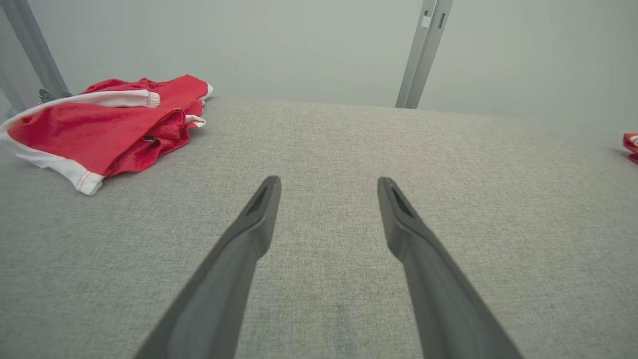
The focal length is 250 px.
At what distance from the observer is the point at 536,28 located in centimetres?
60.9

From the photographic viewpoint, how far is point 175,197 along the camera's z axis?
213 millimetres

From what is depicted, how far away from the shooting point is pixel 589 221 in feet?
0.748

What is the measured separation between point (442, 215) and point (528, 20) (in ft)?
2.341

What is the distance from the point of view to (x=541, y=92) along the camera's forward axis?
0.713 m

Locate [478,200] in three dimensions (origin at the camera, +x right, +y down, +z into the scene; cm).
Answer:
(15.7, 3.1, 23.7)

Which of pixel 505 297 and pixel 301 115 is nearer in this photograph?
pixel 505 297

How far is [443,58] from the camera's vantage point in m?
0.664

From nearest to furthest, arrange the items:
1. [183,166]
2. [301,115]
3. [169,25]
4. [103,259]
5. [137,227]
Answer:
[103,259], [137,227], [183,166], [301,115], [169,25]

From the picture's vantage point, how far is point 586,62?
653 mm

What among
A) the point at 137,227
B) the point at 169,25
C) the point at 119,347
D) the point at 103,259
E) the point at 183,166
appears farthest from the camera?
the point at 169,25

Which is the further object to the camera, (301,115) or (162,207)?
(301,115)

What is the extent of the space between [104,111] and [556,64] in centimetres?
102.6

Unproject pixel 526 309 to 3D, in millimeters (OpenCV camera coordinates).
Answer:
(144, 98, 162)

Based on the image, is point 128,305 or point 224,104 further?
point 224,104

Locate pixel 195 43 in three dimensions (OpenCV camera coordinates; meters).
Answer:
(-0.324, -0.329, 0.620)

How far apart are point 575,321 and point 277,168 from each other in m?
0.265

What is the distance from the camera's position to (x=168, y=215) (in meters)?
0.198

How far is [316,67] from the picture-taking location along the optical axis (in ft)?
2.181

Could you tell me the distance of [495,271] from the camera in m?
0.180

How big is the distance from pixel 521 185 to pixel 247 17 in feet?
2.128

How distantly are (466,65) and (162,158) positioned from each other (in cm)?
76.8

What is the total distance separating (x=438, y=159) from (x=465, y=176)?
0.113ft
